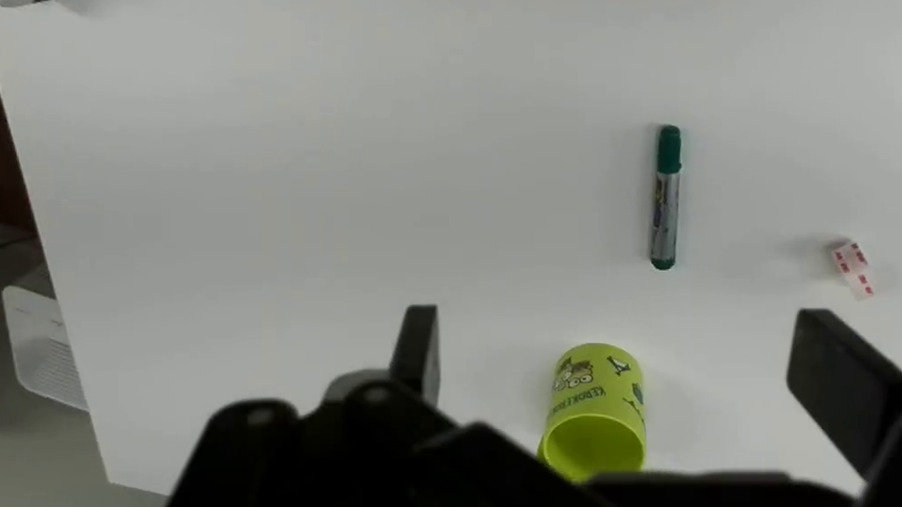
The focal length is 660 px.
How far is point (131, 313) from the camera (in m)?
0.696
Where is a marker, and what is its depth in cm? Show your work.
Position in the image: (669, 165)
Edges: (662, 269), (671, 125)
Apparent span = sqrt((671 - 662)**2 + (269 - 125)**2) = 144 px
True span ~ 11.9 cm
Distance from the camera = focal length * true span / apparent span = 660 * 11.9 / 144 = 54.5 cm
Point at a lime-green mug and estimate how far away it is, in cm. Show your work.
Position in the image: (593, 443)
Edges: (548, 412), (643, 412)
Apparent span = 643 - 548 = 95 px
True span ~ 8.0 cm
Distance from the camera = focal length * true span / apparent span = 660 * 8.0 / 95 = 55.6 cm
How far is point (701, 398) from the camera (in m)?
0.622
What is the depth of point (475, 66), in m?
0.503
